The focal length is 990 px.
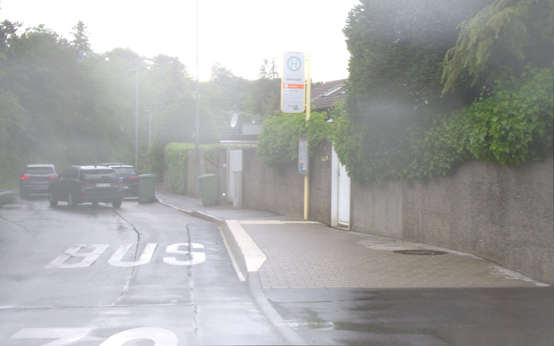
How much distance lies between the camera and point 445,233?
14680 mm

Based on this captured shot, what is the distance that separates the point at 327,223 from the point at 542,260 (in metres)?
9.14

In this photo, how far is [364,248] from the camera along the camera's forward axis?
1458cm

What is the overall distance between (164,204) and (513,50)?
22.2 meters

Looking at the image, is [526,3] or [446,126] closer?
[526,3]

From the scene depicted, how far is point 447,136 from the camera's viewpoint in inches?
550

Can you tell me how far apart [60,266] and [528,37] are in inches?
281

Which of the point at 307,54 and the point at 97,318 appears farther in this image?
the point at 307,54

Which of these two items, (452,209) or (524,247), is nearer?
(524,247)

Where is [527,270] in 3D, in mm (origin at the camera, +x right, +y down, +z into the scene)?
(3083, 1224, 12093)

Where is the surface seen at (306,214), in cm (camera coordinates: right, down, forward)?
(72, 105, 2289)

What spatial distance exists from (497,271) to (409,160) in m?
3.92

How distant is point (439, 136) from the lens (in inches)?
556

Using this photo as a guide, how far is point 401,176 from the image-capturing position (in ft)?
53.2

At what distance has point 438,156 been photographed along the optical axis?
14.4 metres

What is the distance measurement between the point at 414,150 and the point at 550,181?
412cm

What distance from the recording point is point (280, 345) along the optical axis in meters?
8.06

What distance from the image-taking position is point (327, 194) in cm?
2103

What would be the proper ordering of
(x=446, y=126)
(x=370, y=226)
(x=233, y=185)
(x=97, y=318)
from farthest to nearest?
(x=233, y=185), (x=370, y=226), (x=446, y=126), (x=97, y=318)

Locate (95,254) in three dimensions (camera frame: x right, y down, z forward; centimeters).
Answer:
(-285, 134, 1566)

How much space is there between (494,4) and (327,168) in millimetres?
7931

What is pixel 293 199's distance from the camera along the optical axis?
2417 centimetres

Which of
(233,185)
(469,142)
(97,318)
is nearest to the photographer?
(97,318)
